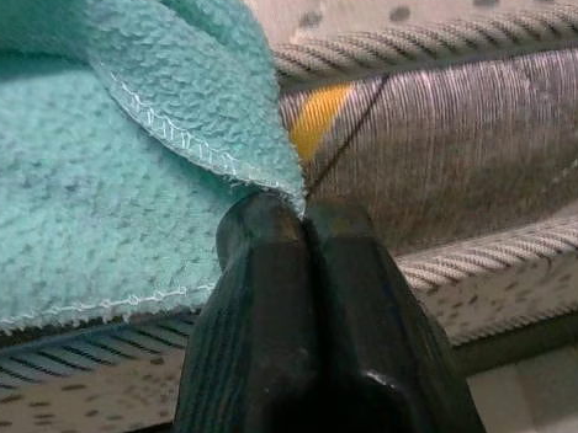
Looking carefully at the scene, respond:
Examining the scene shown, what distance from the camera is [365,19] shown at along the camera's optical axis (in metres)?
0.114

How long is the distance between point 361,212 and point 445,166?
0.160 ft

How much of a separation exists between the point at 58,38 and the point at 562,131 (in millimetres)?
123

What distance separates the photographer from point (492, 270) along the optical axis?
156 mm

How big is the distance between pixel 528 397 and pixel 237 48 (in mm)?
543

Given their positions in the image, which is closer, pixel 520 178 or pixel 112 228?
pixel 112 228

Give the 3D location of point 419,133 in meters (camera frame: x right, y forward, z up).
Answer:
(0.031, 0.120, 0.020)

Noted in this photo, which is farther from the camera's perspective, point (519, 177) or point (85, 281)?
point (519, 177)

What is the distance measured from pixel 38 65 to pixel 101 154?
0.021m

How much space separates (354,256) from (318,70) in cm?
4.8

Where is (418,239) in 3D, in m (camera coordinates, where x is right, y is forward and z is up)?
(0.037, 0.147, -0.007)

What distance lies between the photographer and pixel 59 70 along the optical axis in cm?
9.3

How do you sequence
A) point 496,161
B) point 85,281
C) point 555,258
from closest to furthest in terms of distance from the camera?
point 85,281
point 496,161
point 555,258

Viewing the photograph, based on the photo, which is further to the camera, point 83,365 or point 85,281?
point 83,365

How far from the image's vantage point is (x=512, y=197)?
0.482ft

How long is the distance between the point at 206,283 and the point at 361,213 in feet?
0.108

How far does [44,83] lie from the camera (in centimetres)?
9.1

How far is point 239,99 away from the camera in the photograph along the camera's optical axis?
9.6 cm

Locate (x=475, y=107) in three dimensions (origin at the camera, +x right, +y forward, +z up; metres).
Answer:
(0.044, 0.121, 0.026)

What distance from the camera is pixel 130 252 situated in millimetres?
93

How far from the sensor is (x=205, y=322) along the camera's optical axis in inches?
2.60

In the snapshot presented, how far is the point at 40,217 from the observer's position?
89 millimetres

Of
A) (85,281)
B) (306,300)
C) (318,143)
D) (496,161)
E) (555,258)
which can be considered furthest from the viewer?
(555,258)
